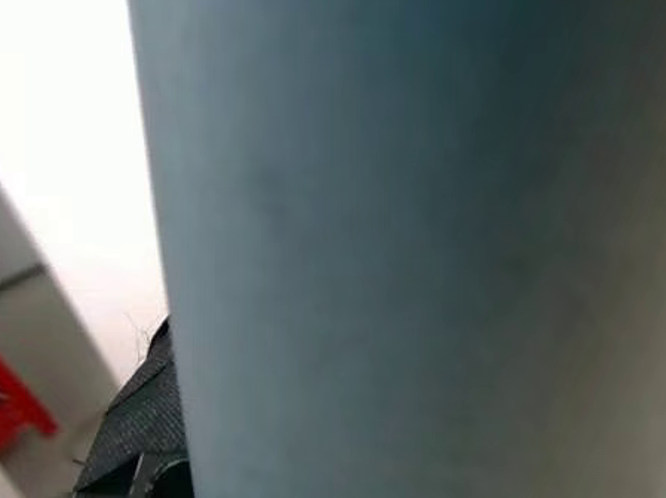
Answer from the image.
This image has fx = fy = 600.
Question: Could you estimate how far the leg at (430, 205) is from the camera? Round it. Don't use digits.
Answer: four centimetres

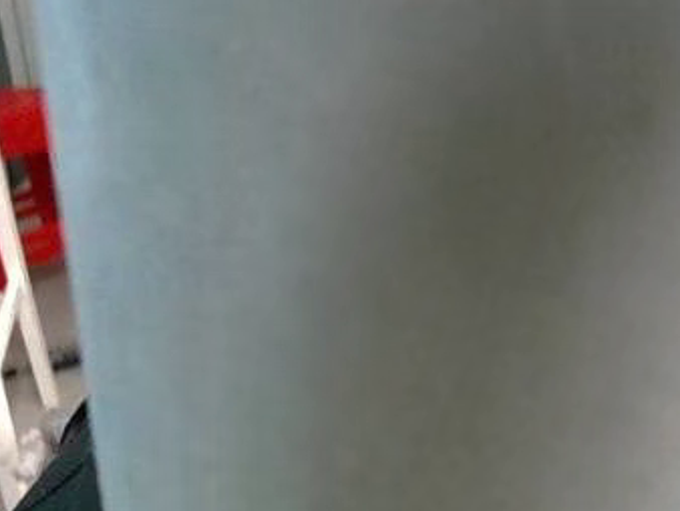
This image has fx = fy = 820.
Question: Could you estimate how far the leg at (475, 244) is from the camera? Round it. Don't use digits.
Answer: five centimetres

